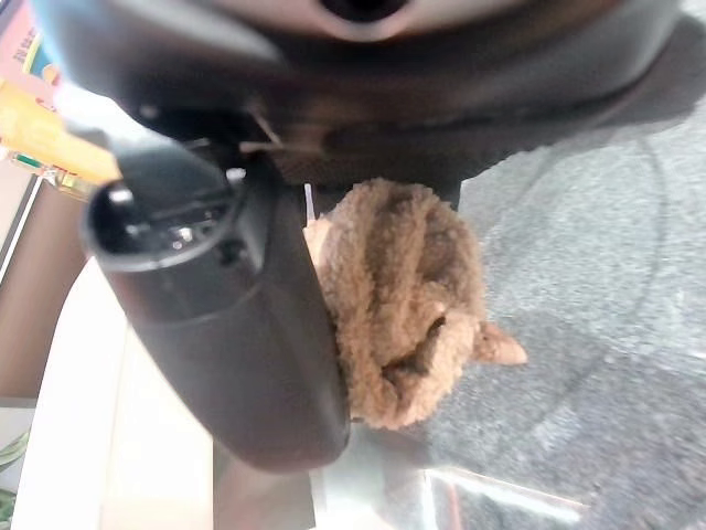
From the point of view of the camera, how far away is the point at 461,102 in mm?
51

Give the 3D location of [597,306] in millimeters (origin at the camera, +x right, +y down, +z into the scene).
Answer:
(298, 39, 406)

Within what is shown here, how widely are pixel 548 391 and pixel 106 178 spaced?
62.4cm

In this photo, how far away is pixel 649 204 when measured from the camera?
15.39 inches

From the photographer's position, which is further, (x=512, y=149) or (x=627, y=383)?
(x=627, y=383)

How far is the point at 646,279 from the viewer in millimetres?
380

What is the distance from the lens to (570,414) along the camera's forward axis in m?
0.403

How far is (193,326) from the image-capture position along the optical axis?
0.051 meters

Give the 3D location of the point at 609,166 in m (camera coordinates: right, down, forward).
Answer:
(0.329, -0.138, 0.427)

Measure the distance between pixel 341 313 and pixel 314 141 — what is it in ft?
0.115

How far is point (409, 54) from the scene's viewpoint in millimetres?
44

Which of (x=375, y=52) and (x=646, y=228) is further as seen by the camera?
(x=646, y=228)

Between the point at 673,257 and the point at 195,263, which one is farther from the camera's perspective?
the point at 673,257

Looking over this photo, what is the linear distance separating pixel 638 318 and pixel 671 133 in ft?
0.738

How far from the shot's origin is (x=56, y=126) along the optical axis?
38.9cm

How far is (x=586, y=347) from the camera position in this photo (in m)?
0.405

